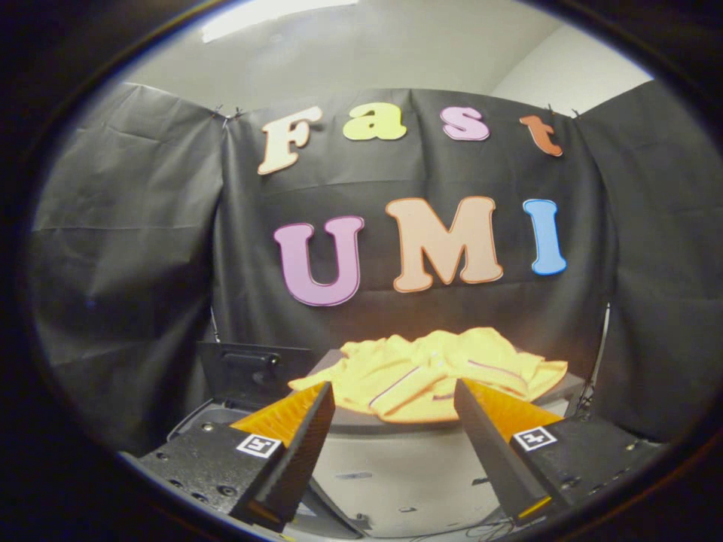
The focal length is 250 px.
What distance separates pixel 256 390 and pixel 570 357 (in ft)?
3.411

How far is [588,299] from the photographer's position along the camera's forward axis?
1.965 feet

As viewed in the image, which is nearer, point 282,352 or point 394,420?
point 394,420

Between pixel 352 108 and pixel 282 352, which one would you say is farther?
pixel 352 108

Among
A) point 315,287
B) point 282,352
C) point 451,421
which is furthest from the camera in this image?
point 315,287

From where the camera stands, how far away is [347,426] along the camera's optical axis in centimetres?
21.4

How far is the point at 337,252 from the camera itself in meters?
0.730

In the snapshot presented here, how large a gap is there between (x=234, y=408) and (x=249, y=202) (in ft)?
2.431

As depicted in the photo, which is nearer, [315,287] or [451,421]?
[451,421]

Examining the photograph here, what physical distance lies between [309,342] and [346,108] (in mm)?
977

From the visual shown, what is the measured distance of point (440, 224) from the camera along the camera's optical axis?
0.673 metres

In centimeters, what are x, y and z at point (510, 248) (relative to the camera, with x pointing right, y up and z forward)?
(44.6, 8.2, 64.4)

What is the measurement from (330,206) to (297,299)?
0.346 meters

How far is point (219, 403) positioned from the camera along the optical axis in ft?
1.735

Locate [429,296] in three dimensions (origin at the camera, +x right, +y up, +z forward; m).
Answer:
(0.194, -0.083, 0.685)

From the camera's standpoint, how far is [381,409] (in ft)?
0.686

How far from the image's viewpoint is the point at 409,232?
27.03 inches

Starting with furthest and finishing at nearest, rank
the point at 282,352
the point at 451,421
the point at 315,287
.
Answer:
the point at 315,287, the point at 282,352, the point at 451,421

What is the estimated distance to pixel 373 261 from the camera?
711mm

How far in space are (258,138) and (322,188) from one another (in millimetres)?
420

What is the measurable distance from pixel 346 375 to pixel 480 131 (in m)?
0.950

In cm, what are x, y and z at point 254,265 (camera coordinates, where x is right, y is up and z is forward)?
(-35.6, 2.4, 76.3)

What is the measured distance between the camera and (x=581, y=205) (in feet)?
1.998
